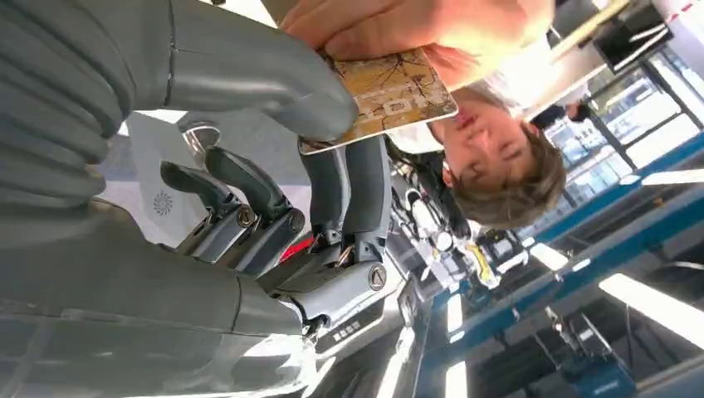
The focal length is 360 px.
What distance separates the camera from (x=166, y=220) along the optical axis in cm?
138.5

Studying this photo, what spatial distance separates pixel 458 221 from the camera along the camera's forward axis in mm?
1986

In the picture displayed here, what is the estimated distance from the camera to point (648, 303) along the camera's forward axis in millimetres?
2422

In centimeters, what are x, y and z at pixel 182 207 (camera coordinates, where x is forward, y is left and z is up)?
(137.5, 65.4, -2.2)

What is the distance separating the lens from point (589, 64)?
252.7 cm

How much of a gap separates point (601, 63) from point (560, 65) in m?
0.255

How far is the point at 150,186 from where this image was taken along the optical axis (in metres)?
1.406

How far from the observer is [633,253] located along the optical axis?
348.0 cm

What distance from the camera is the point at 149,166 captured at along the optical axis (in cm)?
142.1

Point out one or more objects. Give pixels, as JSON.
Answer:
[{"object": "card", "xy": [390, 94]}]

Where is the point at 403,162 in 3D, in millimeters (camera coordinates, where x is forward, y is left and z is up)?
(2183, -307, 236)

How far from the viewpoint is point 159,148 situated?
4.758 feet
